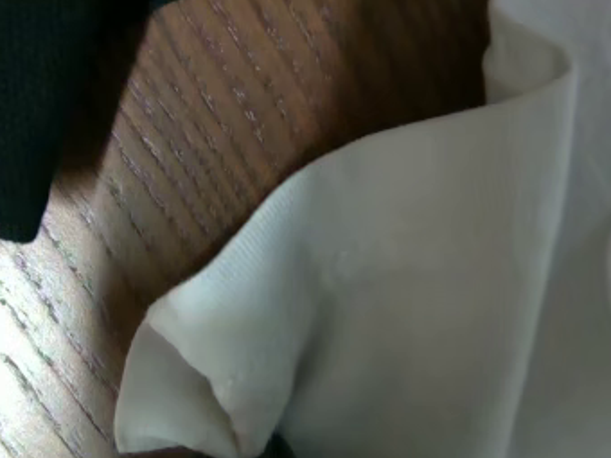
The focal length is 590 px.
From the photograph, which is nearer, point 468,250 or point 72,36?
point 72,36

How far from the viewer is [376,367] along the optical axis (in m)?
0.09

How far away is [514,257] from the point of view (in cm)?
9.3

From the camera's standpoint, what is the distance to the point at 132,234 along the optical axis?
85 millimetres

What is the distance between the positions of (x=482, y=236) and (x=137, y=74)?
0.185 feet

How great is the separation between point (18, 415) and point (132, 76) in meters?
0.06

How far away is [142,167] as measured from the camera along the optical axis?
0.08m

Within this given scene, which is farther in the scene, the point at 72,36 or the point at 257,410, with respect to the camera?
the point at 257,410

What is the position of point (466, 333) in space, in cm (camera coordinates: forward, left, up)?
(9.5, -2.5, -1.7)

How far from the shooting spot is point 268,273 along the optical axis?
87mm

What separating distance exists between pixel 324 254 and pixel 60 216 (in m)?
0.04

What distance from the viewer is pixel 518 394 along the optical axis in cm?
9.9

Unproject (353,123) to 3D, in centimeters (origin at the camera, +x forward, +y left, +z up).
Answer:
(8.9, -0.7, 1.6)

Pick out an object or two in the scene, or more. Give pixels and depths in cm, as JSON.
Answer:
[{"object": "white T-shirt", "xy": [471, 295], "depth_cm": 9.4}]

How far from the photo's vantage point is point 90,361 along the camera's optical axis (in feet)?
0.29

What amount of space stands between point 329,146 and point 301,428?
45mm

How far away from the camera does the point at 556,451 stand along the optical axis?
0.342 feet
